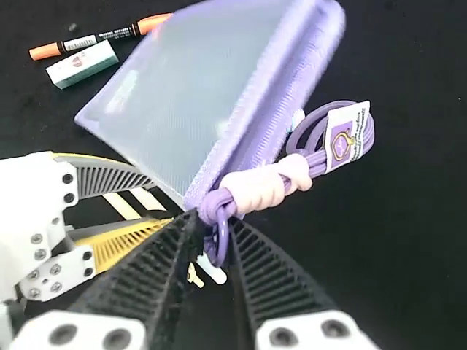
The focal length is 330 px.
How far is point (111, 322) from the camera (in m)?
0.072
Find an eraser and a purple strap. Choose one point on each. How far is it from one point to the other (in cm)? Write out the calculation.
Eraser: pixel (90, 61), depth ≈ 29.6 cm
Purple strap: pixel (217, 207), depth ≈ 12.3 cm
Difference across the image ≈ 16.4 cm
Depth difference = 29.6 − 12.3 = 17.3 cm
Distance = √(difference across the image² + depth difference²) = √(16.4² + 17.3²) = 23.8 cm
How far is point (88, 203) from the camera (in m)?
0.298
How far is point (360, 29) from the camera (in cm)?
32.6
